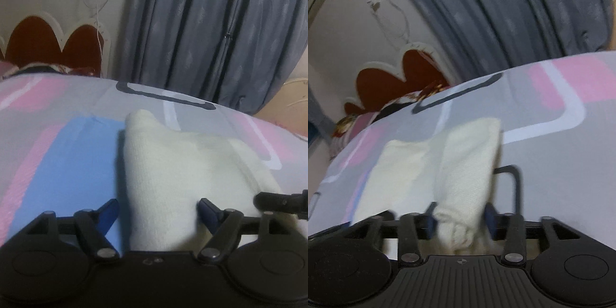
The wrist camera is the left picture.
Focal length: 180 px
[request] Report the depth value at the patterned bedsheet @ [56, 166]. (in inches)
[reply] 7.0 in
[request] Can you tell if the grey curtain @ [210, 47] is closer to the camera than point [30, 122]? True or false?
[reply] false
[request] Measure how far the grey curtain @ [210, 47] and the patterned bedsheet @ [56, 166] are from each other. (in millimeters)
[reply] 1265 mm
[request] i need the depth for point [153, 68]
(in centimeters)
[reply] 111.0 cm
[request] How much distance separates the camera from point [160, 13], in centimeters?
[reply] 86.6 cm
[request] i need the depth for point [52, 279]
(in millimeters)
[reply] 40 mm
